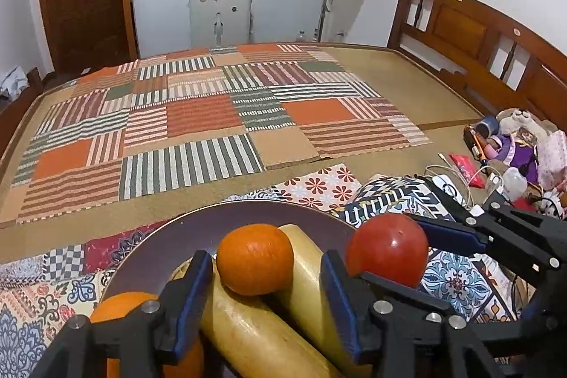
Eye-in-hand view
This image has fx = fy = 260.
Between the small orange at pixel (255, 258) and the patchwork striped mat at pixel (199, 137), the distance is 50.8 cm.
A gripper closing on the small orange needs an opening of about 3.5 cm.
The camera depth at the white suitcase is 125.6 cm.
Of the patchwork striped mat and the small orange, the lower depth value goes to the small orange.
